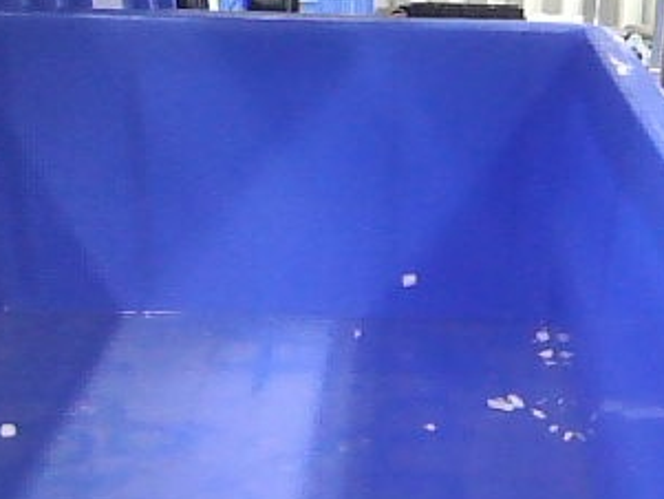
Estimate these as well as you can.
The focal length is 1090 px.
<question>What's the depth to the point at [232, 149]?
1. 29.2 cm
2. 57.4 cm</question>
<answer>2. 57.4 cm</answer>
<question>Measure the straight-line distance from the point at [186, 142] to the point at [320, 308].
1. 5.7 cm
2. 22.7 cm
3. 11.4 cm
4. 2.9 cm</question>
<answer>3. 11.4 cm</answer>
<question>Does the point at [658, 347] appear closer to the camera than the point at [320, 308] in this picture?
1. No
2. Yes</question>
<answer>2. Yes</answer>
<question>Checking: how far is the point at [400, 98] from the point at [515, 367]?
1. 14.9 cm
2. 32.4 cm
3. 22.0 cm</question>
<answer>1. 14.9 cm</answer>
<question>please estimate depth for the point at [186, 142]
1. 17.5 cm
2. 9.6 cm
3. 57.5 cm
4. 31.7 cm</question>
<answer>3. 57.5 cm</answer>
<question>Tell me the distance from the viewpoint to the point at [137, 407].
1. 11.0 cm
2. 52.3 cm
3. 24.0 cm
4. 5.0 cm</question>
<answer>2. 52.3 cm</answer>
